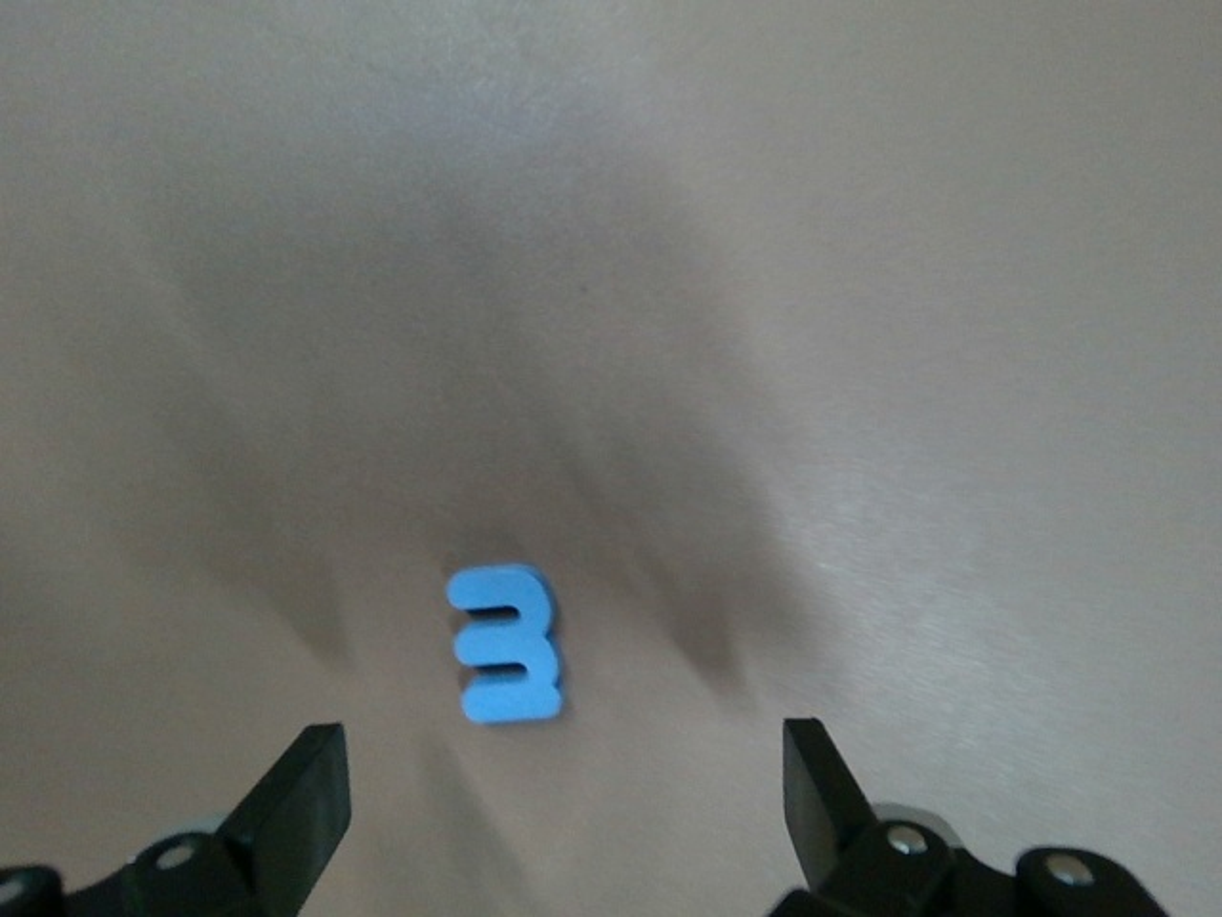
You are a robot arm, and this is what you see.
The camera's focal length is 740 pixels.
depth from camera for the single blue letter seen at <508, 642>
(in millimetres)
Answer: Approximately 175 millimetres.
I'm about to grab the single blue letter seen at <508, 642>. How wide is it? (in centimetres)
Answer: Approximately 2.4 centimetres.
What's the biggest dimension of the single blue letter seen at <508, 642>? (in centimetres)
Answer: Approximately 3.7 centimetres.
